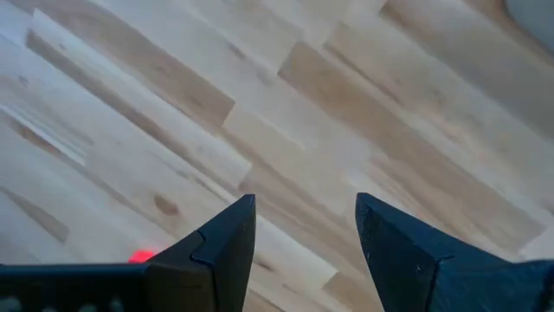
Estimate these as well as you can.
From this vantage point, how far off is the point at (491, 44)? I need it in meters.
around 0.23 meters

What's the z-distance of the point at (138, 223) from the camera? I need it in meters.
around 0.34 meters

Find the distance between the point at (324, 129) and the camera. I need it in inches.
around 11 inches

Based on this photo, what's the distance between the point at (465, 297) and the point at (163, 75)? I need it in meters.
around 0.30 meters

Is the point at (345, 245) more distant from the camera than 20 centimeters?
yes

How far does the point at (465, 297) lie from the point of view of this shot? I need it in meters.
around 0.05 meters

